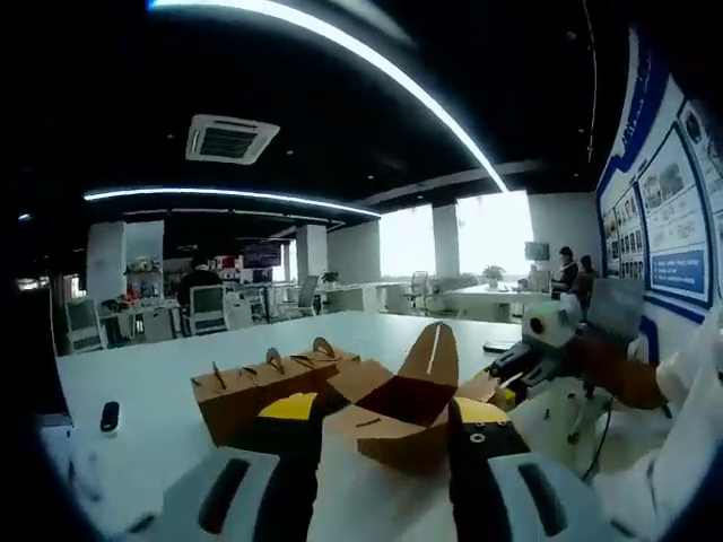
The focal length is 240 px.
Tell me if the point at column 482, row 250 is nearer to the camera than 170 cm.
no

Tell me if the point at column 438, row 181 is nearer to the camera than 700 cm.
yes

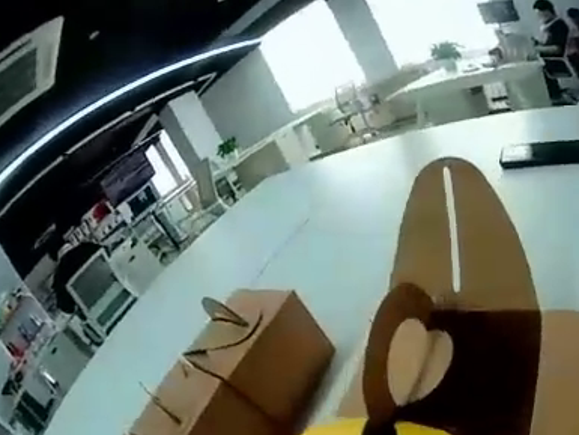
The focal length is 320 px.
Tell me if the point at column 307, row 29 is nearer to the camera than 180 cm.
no

Tell me if the point at column 325, row 29 is nearer to the camera than 1000 cm.
yes

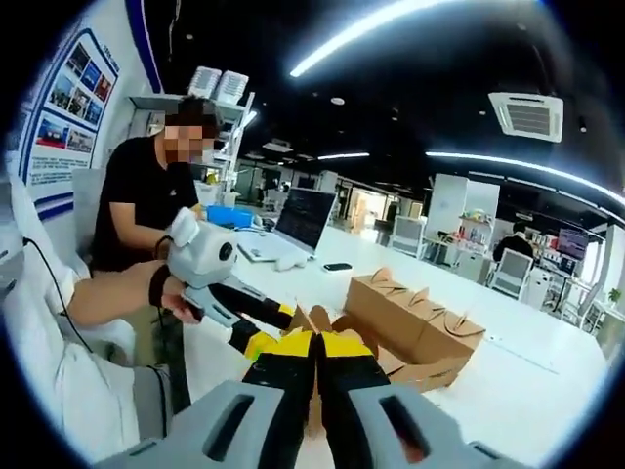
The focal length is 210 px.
Tell me if the point at column 422, row 157 is nearer to the camera than 700 cm.
yes

Tell me if the black shirt at column 146, row 201 is nearer to the camera than 30 cm.
no

